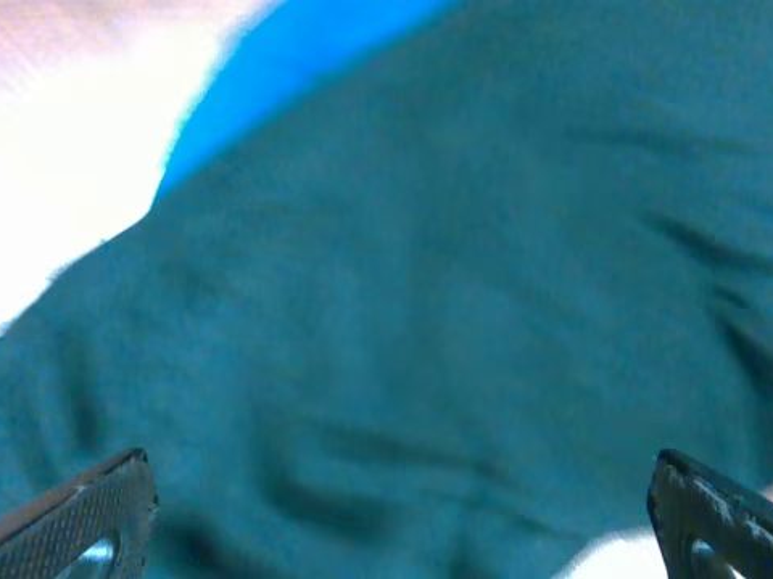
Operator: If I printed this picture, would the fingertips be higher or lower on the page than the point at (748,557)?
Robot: Higher
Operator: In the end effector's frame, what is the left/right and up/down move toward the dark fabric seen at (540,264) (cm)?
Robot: 6.4 centimetres to the right / 2.6 centimetres down
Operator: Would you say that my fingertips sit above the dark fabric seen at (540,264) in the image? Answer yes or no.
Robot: No
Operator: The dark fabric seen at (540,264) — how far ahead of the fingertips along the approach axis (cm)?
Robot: 15.9 centimetres
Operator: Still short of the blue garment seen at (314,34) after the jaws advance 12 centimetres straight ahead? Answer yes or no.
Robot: Yes
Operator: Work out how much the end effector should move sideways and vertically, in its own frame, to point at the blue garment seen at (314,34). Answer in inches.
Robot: 1.7 inches to the left / 2.9 inches up
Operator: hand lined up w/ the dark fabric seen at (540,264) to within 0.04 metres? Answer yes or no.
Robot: No
